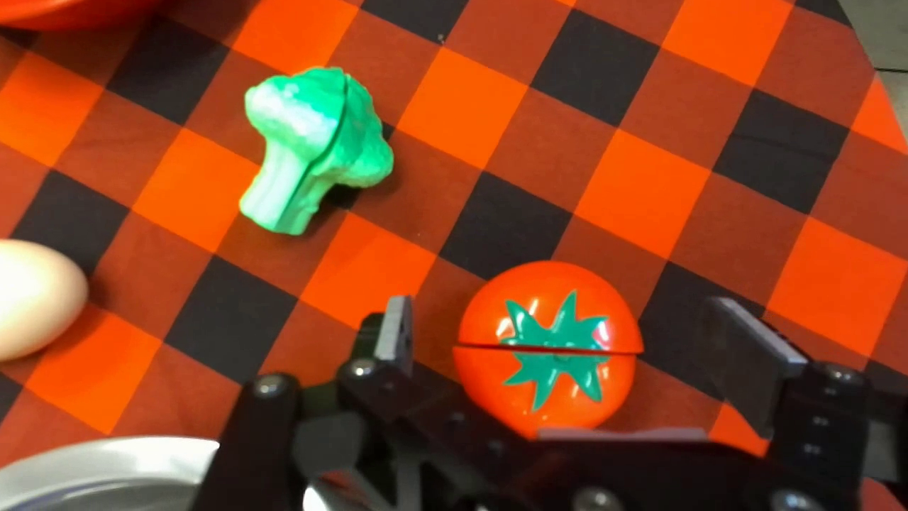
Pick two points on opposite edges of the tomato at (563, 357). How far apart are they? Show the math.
True span ≈ 5.9 cm
Endpoints: (473, 297), (625, 398)
Span in the image = √((625 - 473)² + (398 - 297)²) = 182 px
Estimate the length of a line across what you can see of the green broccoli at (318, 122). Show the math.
True span ≈ 5.2 cm
Endpoints: (314, 213), (321, 68)
Span in the image = √((321 - 314)² + (213 - 68)²) = 145 px
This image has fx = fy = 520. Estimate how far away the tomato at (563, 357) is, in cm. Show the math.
Distance = focal length · true span / span in the image = 520 · 5.9 / 182 = 16.9 cm
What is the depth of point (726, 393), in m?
0.146
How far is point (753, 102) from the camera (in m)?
0.215
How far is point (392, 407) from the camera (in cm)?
10.2
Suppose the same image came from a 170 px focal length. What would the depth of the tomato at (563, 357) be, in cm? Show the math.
Distance = focal length · true span / span in the image = 170 · 5.9 / 182 = 5.5 cm
